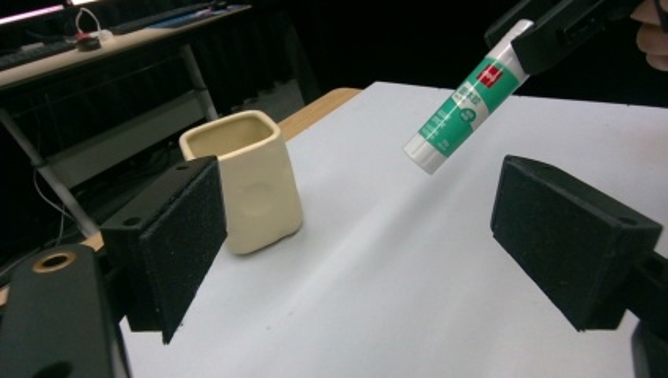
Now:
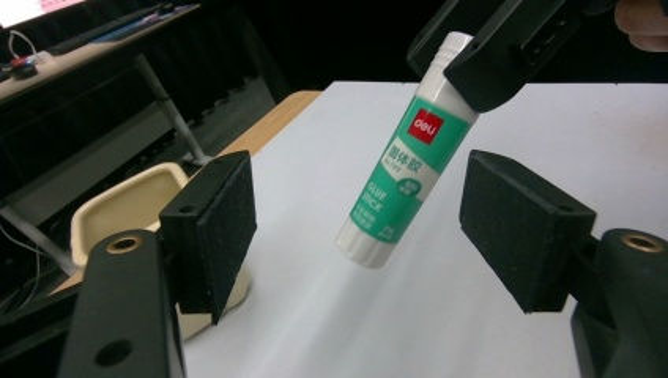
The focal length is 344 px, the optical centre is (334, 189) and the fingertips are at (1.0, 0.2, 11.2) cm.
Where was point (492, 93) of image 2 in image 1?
[539, 60]
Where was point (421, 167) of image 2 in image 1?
[479, 103]
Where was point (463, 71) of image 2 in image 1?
[524, 42]
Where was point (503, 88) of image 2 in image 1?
[547, 58]
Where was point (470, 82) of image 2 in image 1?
[526, 50]
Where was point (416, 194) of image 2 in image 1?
[471, 121]
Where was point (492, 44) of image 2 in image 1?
[546, 27]
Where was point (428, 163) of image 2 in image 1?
[484, 100]
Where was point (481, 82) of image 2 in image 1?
[534, 51]
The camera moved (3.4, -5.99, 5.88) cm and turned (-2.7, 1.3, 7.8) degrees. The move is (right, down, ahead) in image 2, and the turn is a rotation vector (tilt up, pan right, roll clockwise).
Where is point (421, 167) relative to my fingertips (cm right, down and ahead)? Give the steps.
In image 1: (479, 103)
Lens distortion: small
Without the rotation = (479, 103) rotated by (2.7, -1.3, -7.8) degrees = (458, 68)
Parallax in y = 68 - 167 = -99 px
Pixels from centre = 68 - 189 = -121 px
Depth = (focal length × move down - pixels from centre × move ahead) / parallax = (344 × (-5.99) - (-121) × 5.88) / (-99) = (-2060.56 - (-711.48)) / (-99) = -1349.08 / (-99) = 13.6 cm
Right of the camera = (x - centre x) × depth / focal length = (421 - 334) × 13.6 / 344 = 3.4 cm
Down from the camera = (y - centre y) × depth / focal length = (167 - 189) × 13.6 / 344 = -0.9 cm
Offset = (right, down, depth) - fingertips = (3.4, -0.9, 13.6) - (1.0, 0.2, 11.2) = (2.4, -1.1, 2.4) cm
Would the fingertips close on that exact spot? no
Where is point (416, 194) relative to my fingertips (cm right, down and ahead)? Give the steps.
In image 1: (471, 121)
Lens distortion: small
Without the rotation = (471, 121) rotated by (2.7, -1.3, -7.8) degrees = (452, 87)
Parallax in y = 87 - 194 = -107 px
Pixels from centre = 87 - 189 = -102 px
Depth = (focal length × move down - pixels from centre × move ahead) / parallax = (344 × (-5.99) - (-102) × 5.88) / (-107) = (-2060.56 - (-599.76)) / (-107) = -1460.8 / (-107) = 13.7 cm
Right of the camera = (x - centre x) × depth / focal length = (416 - 334) × 13.7 / 344 = 3.3 cm
Down from the camera = (y - centre y) × depth / focal length = (194 - 189) × 13.7 / 344 = 0.2 cm
Offset = (right, down, depth) - fingertips = (3.3, 0.2, 13.7) - (1.0, 0.2, 11.2) = (2.3, 0.0, 2.5) cm
Would the fingertips close on that exact spot? no
